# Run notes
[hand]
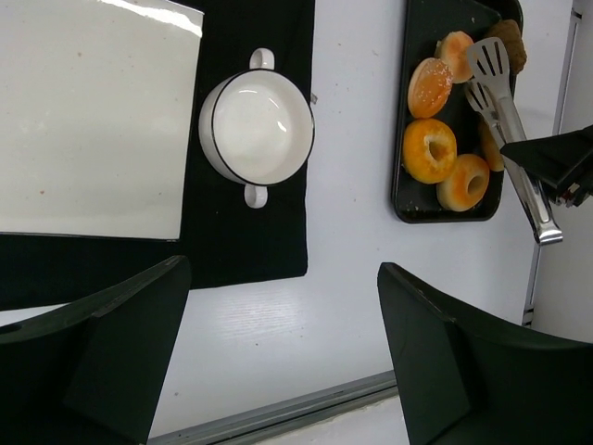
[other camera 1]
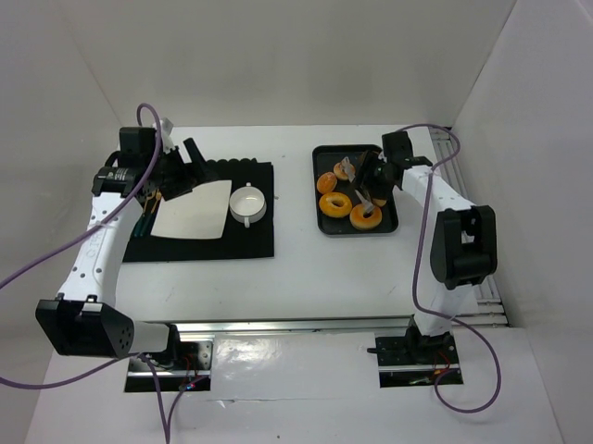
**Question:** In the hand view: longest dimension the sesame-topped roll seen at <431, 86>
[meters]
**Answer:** 0.077

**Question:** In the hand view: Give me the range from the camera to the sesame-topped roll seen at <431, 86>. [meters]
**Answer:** 0.454

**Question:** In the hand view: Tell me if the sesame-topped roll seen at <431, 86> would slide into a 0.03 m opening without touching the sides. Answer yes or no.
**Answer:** no

